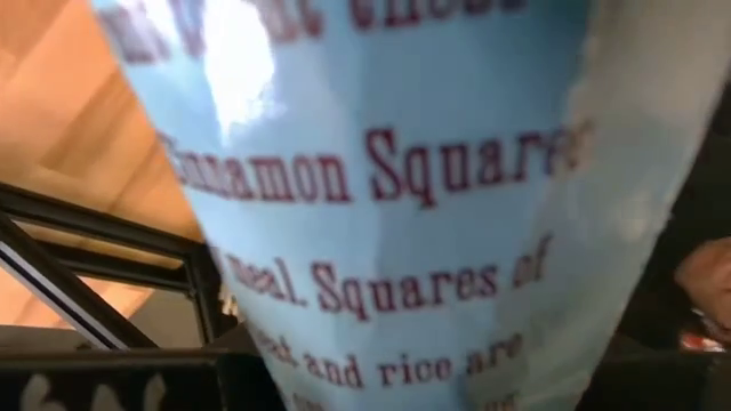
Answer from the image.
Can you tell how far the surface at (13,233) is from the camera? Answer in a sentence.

Looking through the camera, the surface at (13,233) is about 290mm away.

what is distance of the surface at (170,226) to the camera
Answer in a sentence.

From where the picture was taken, the surface at (170,226) is about 429mm away.

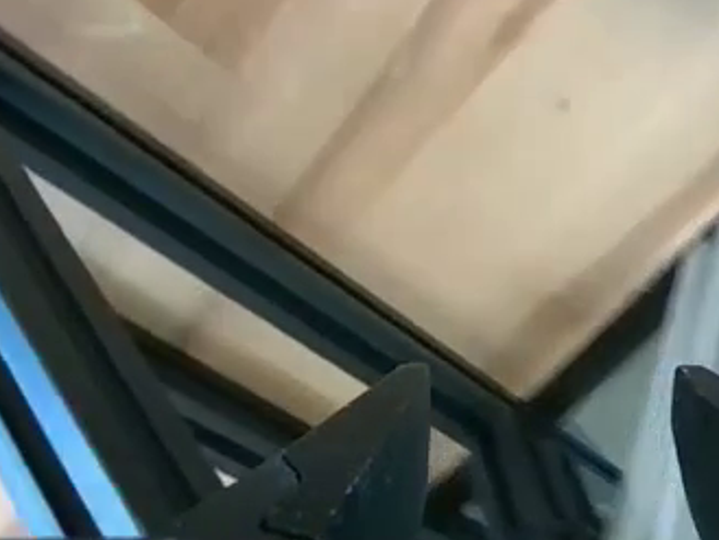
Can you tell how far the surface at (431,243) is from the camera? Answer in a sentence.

Looking through the camera, the surface at (431,243) is about 233mm away.

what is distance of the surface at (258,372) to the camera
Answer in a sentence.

From where the picture was taken, the surface at (258,372) is about 252mm away.

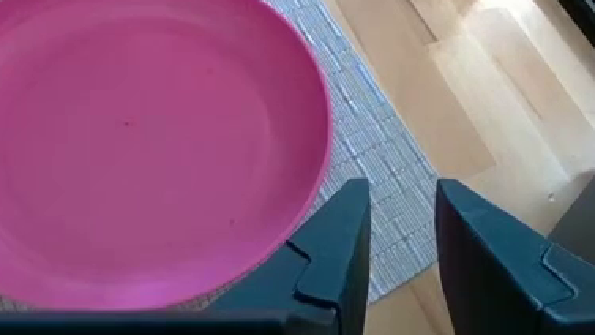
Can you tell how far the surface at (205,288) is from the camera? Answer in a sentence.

Looking through the camera, the surface at (205,288) is about 236mm away.

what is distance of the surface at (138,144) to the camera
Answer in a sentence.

From where the picture was taken, the surface at (138,144) is about 280mm away.

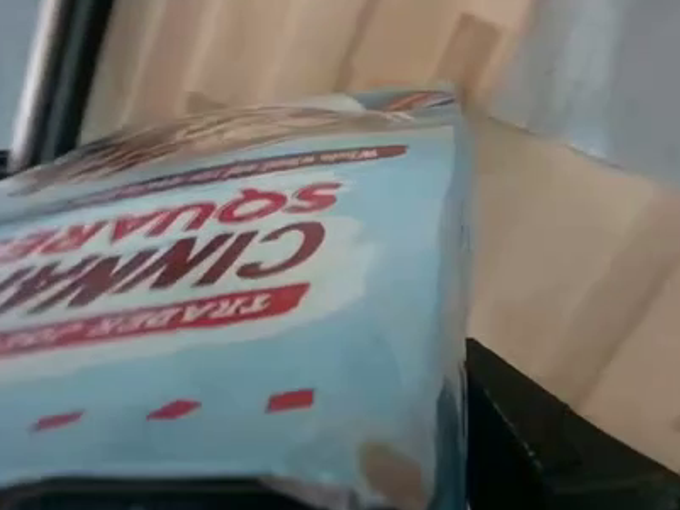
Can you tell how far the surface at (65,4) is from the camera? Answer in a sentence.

Looking through the camera, the surface at (65,4) is about 326mm away.

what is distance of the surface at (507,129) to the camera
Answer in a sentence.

From where the picture was taken, the surface at (507,129) is about 290mm away.

